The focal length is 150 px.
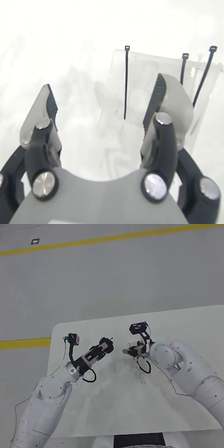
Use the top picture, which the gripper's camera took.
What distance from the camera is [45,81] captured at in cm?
24.7

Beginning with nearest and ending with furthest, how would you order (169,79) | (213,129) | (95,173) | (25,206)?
(25,206) → (169,79) → (213,129) → (95,173)

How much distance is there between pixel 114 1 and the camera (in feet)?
0.55

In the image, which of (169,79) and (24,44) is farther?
(24,44)

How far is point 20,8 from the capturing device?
0.24m

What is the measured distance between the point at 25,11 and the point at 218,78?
0.32 metres

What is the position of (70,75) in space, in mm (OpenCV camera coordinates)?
(-67, -59, 222)

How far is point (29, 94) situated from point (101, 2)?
8.33 inches

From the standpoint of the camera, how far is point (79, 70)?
0.21m

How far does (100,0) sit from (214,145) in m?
0.22

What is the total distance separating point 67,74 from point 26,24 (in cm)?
13.9

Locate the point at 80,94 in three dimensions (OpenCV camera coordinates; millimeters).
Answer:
(-50, -29, 223)

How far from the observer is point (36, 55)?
244 mm

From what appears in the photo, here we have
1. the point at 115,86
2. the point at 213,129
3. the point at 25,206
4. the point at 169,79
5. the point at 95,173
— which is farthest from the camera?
the point at 95,173

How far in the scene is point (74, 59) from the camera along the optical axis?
213mm

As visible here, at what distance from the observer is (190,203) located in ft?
0.26

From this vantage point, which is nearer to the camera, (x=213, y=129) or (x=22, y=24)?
(x=213, y=129)

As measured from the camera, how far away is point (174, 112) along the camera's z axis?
91 millimetres

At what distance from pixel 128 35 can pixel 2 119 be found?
33.3 centimetres

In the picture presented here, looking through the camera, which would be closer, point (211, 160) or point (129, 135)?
point (211, 160)

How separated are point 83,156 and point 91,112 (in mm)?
73

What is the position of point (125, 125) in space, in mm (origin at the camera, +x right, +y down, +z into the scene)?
(17, 15, 203)

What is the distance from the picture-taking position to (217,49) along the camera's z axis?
0.469 feet
